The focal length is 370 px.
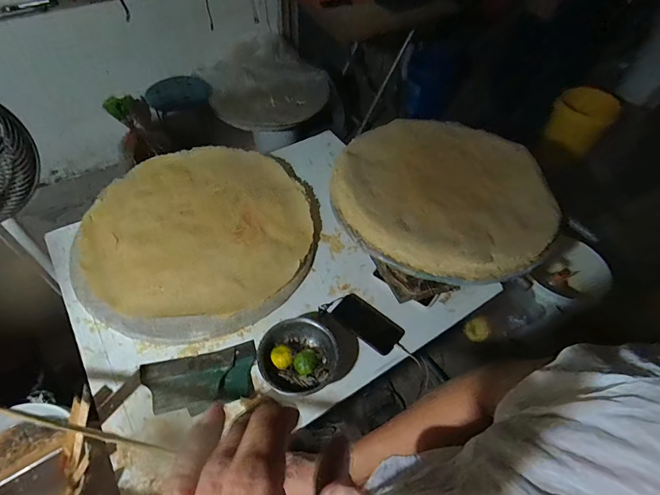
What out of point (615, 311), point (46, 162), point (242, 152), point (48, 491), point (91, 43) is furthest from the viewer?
point (46, 162)

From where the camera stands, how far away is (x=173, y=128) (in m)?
2.060

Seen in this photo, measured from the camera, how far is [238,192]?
3.636 ft

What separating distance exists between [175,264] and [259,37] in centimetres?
171.6

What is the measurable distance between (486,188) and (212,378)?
0.879m

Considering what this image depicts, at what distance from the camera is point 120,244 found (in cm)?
94.6

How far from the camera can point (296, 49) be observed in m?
2.406

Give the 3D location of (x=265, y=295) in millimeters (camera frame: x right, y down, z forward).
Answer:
(-155, 115, 884)

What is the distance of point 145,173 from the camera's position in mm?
1132

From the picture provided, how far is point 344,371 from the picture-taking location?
785 millimetres

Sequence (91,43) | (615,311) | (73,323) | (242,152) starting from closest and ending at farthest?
(73,323) < (242,152) < (615,311) < (91,43)

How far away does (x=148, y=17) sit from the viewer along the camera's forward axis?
1848 mm

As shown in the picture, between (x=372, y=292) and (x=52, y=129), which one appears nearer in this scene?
(x=372, y=292)

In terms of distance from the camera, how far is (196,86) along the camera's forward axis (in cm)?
197.0

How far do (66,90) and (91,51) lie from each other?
9.62 inches

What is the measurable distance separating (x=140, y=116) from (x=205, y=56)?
1.571 ft

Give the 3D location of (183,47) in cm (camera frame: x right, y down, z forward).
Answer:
(-77.3, -104.9, 196.8)

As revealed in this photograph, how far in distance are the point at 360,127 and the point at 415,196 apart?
1.633 m

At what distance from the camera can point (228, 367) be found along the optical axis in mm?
784

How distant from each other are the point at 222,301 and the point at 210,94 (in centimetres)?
150.9

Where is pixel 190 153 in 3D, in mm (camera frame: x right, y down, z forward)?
(-455, -303, 1200)

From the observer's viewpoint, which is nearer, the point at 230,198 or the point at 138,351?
the point at 138,351
